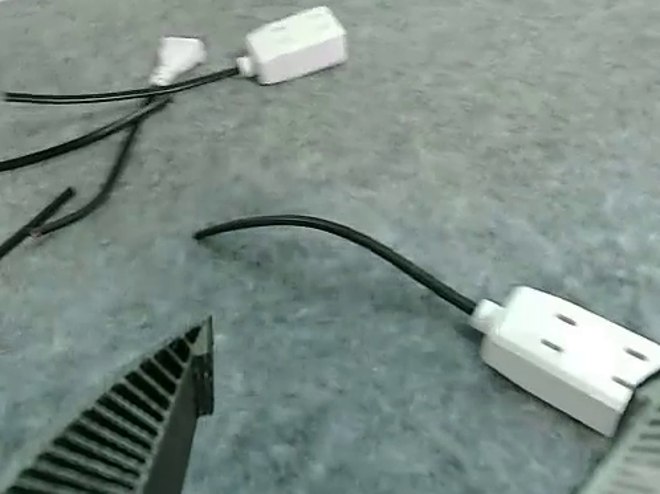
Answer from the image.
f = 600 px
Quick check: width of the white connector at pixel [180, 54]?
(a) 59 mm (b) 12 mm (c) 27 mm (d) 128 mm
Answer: c
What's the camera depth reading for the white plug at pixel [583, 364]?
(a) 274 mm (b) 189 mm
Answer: b
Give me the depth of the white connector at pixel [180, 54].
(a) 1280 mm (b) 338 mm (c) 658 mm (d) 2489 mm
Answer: b
